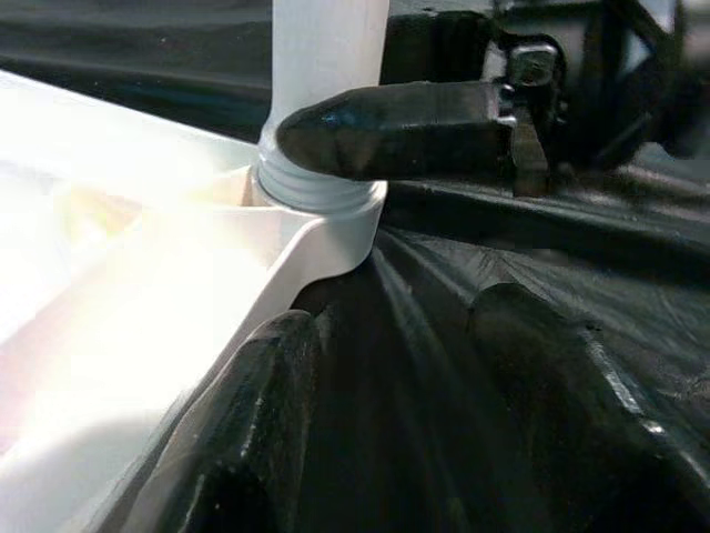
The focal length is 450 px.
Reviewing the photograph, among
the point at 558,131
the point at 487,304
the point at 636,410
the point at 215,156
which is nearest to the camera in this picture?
the point at 636,410

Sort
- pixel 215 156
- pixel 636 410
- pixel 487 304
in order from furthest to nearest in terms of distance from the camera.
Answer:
pixel 215 156
pixel 487 304
pixel 636 410

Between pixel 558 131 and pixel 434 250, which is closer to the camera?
pixel 558 131

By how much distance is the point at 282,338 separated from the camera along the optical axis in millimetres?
80

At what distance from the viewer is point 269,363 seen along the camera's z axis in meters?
0.072

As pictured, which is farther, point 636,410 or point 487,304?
point 487,304

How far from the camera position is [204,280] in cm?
16.3

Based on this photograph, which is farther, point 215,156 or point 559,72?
point 215,156

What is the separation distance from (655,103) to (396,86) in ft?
0.215

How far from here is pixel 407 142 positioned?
4.67 inches

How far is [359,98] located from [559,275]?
12.3 cm

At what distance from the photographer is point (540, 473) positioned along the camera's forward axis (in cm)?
7.2

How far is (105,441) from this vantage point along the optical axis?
4.80 inches

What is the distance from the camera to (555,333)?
2.86 inches

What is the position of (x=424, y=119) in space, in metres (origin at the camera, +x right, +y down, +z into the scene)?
(0.017, -0.037, 0.115)

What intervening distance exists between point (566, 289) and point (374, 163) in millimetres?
112

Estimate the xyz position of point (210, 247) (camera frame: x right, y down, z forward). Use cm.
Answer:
(-5.4, -0.7, 16.4)

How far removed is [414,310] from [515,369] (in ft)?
0.324

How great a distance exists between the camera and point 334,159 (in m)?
0.134

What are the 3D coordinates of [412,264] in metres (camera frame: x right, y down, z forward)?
(0.023, 0.000, 0.199)

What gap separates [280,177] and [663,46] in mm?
113

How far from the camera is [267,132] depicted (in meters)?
0.156
